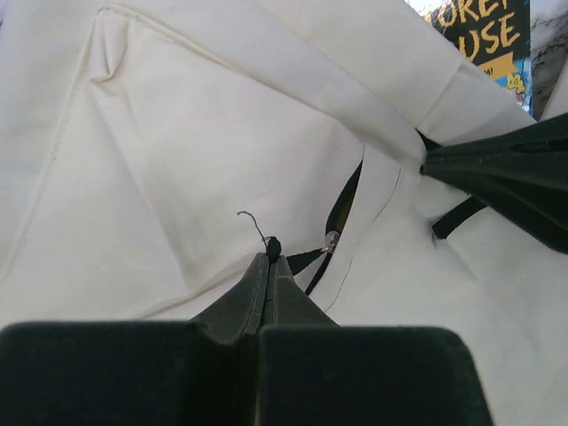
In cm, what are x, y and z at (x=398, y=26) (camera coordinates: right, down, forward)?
(5.9, -10.0, 18.0)

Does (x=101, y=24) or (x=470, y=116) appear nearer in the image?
(x=101, y=24)

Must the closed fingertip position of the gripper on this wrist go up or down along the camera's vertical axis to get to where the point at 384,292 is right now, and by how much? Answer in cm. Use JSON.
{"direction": "down", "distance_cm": 2.7}

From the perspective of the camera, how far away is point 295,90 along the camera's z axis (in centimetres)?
17.7

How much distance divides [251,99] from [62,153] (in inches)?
4.35

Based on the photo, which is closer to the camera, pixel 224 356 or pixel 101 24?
pixel 224 356

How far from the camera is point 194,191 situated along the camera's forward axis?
0.181 metres

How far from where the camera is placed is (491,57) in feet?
0.671

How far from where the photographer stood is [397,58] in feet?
0.603

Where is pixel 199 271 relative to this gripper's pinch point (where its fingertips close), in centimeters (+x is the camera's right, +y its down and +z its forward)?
(-4.2, 1.1, 4.5)

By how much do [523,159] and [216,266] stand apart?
0.512 ft

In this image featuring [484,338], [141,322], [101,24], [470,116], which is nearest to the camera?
[141,322]

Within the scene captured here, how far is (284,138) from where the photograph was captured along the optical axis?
17.9 centimetres

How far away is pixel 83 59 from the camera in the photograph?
174mm

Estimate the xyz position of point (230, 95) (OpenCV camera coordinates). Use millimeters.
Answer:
(-28, -61, 174)

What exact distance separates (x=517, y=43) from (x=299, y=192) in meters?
0.159

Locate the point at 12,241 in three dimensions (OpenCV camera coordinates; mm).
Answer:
(-163, 15, 205)

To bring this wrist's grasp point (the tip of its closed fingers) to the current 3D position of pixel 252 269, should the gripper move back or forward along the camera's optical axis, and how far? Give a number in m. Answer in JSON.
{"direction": "back", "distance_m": 0.028}

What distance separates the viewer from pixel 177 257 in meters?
0.192

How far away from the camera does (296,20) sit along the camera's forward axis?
0.564 feet

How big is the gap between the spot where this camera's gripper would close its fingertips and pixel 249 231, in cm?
4.3

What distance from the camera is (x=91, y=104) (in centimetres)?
17.9

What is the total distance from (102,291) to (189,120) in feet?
0.394

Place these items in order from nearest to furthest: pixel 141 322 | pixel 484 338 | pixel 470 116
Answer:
pixel 141 322
pixel 470 116
pixel 484 338

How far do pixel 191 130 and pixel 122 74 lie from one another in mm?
42

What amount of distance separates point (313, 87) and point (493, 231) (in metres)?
0.141
